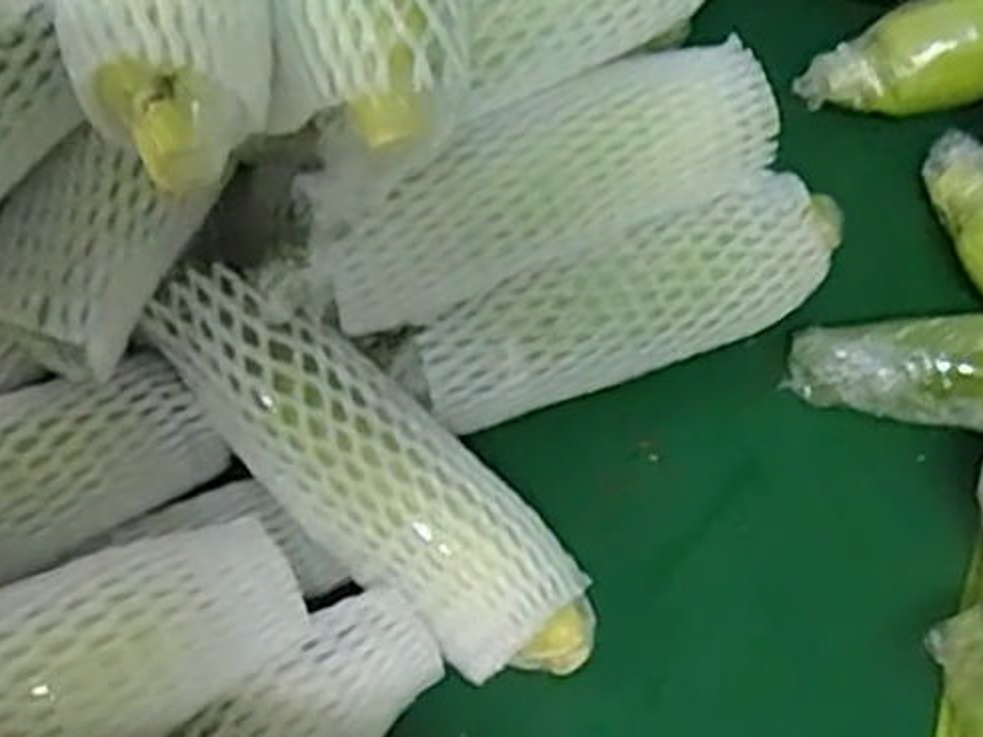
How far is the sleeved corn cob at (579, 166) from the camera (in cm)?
51.1
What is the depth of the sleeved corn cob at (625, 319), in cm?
54.5
